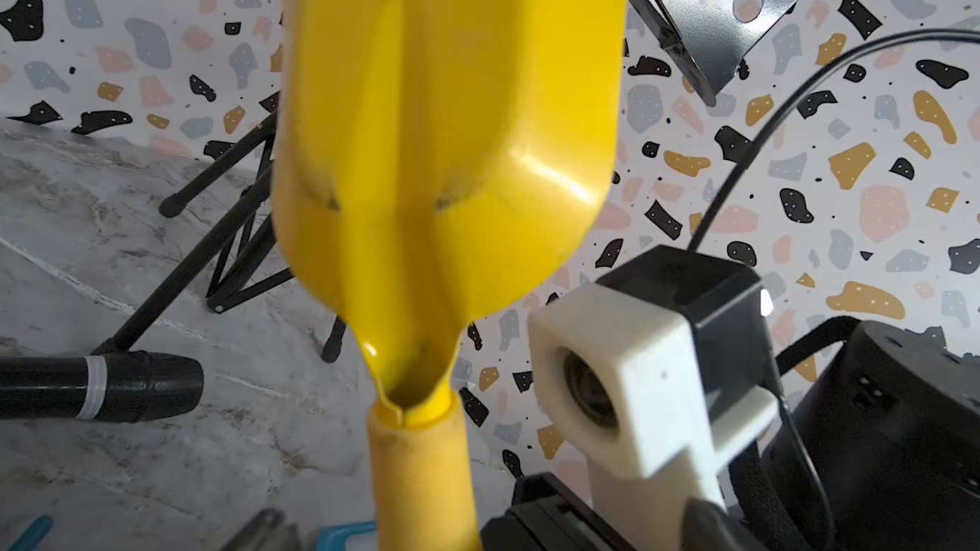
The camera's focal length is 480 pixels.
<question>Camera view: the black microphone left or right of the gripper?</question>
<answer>Left.</answer>
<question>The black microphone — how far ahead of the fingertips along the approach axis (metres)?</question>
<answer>0.144 meters.</answer>
